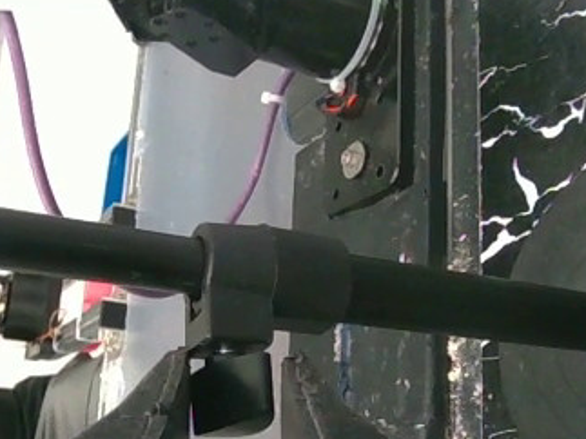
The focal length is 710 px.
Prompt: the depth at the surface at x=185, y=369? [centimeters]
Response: 12.9

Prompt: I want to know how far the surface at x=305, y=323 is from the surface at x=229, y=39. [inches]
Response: 8.7

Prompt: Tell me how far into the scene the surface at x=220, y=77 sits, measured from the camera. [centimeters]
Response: 62.7

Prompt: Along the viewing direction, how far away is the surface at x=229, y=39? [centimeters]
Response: 34.0

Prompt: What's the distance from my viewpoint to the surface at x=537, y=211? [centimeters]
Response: 27.0

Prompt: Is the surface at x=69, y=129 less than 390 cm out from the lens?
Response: Yes

